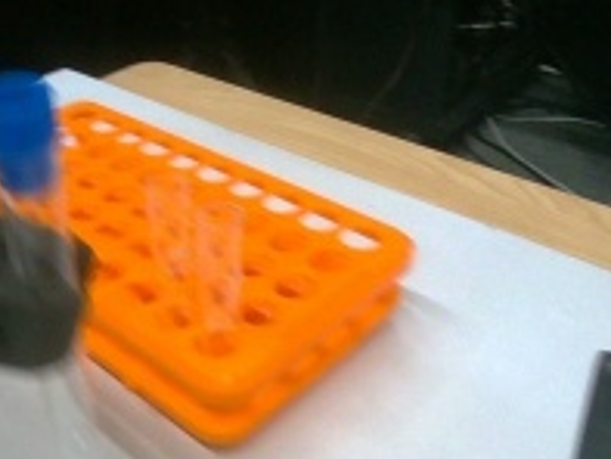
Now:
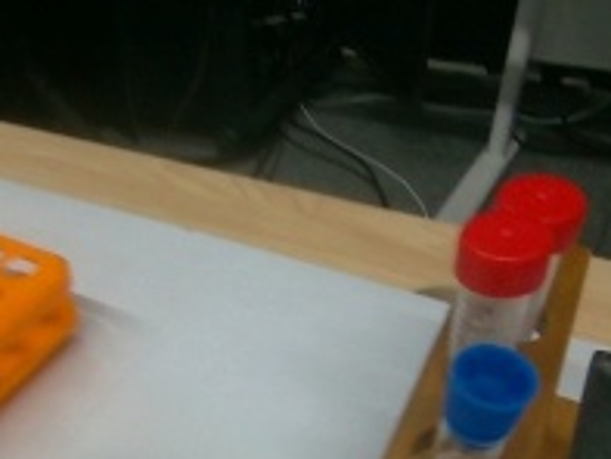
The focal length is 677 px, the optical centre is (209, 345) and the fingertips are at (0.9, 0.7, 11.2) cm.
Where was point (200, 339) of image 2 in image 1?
[522, 342]
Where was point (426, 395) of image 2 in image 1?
out of view
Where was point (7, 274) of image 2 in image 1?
[344, 246]
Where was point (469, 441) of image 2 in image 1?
out of view
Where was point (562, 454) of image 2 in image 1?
out of view
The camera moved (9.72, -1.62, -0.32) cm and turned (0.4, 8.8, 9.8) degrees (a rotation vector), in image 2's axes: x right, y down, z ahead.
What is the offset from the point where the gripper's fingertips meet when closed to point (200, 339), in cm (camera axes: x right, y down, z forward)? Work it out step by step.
Same point in image 1: (522, 342)
Lens distortion: small
With the camera's turn undone = (522, 342) rotated by (-0.4, -8.8, -9.8) degrees = (399, 305)
Shift in x = 399 - 200 = 199 px
Pixels from centre = 399 - 209 = 190 px
Depth = (focal length · move right - pixels from centre · move ahead) / shift = (677 · 9.72 - 190 · (-0.32)) / 199 = (6580.44 - (-60.8)) / 199 = 6641.24 / 199 = 33.4 cm
Right of the camera = (x - centre x) · depth / focal length = (200 - 209) · 33.4 / 677 = -0.4 cm
Down from the camera = (y - centre y) · depth / focal length = (339 - 345) · 33.4 / 677 = -0.3 cm
Offset = (right, down, depth) - fingertips = (-0.4, -0.3, 33.4) - (0.9, 0.7, 11.2) = (-1.3, -1.0, 22.2) cm
Between the fingers? no
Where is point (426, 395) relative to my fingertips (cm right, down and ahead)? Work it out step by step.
Same point in image 1: out of view, so can't triangulate
Estimated depth ≈ 18.2 cm
Right of the camera = (x - centre x) · depth / focal length = (426 - 209) · 18.2 / 677 = 5.8 cm
Down from the camera = (y - centre y) · depth / focal length = (395 - 345) · 18.2 / 677 = 1.3 cm
Offset = (right, down, depth) - fingertips = (5.8, 1.3, 18.2) - (0.9, 0.7, 11.2) = (4.9, 0.6, 7.0) cm
Between the fingers? no
